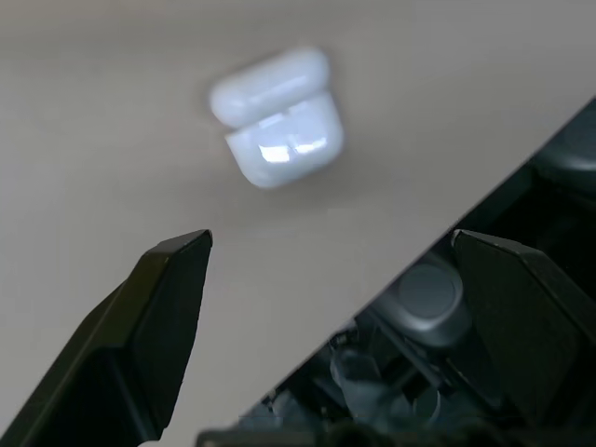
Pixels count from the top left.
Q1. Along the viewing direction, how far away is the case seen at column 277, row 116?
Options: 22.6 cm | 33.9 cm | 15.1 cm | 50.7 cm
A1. 15.1 cm

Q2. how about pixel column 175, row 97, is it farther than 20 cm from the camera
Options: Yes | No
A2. No

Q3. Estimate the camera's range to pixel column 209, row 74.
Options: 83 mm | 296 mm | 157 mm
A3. 157 mm

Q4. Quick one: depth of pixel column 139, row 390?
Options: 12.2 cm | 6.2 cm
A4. 6.2 cm

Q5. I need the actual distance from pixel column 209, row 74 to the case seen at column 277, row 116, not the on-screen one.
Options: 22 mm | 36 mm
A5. 36 mm

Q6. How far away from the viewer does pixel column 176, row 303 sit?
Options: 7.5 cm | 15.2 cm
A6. 7.5 cm

